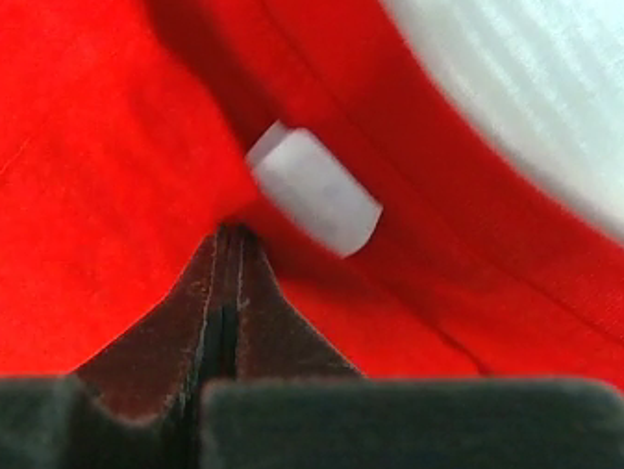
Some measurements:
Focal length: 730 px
How much does the small white label at pixel (312, 190) measure along its longest side? Looks like 2.7 cm.
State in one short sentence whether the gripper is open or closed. The gripper looks closed, with its fingertips together.
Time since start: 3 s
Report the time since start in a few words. 3 s
How wide is the small white label at pixel (312, 190) from the gripper's point of view? That'd be about 1.4 cm.
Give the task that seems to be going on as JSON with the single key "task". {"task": "handling a cloth item"}
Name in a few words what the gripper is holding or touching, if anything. red fabric
